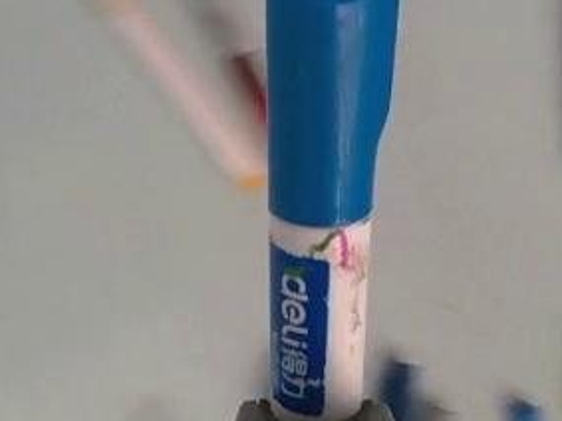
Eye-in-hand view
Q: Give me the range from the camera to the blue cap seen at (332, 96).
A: approximately 10.9 centimeters
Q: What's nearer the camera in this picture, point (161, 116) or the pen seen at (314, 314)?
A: the pen seen at (314, 314)
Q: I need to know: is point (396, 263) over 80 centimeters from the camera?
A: no
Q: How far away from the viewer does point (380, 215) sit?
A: approximately 32.8 centimeters
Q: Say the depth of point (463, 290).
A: approximately 33.9 centimeters
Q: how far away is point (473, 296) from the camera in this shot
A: approximately 34.0 centimeters
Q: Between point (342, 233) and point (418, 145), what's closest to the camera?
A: point (342, 233)
